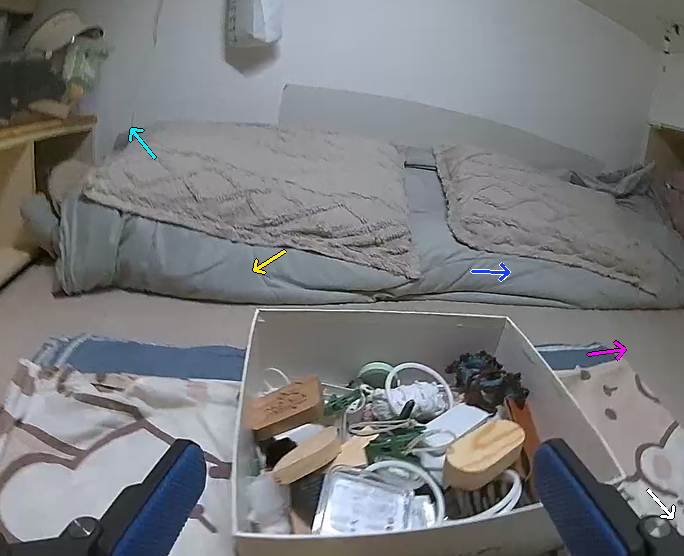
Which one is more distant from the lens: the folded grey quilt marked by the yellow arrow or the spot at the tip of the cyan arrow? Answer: the spot at the tip of the cyan arrow
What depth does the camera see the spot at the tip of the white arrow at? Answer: about 27.6 cm
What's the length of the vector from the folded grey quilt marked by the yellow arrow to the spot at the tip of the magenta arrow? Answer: about 77.6 cm
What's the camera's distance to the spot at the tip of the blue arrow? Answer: about 83.3 cm
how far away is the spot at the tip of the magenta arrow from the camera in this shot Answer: about 67.3 cm
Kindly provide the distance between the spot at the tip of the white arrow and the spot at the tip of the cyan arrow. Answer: about 142.9 cm
